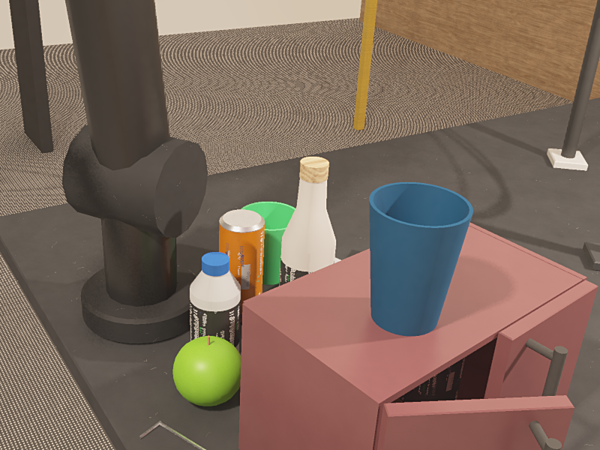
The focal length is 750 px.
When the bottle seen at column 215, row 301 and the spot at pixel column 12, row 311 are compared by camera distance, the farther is the spot at pixel column 12, row 311.
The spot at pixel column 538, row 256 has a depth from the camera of 76 cm.
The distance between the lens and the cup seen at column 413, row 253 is 58 cm.
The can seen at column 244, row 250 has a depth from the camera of 86 cm.
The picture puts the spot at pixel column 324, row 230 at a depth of 80 cm.
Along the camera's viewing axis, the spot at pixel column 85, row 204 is 82 cm out.
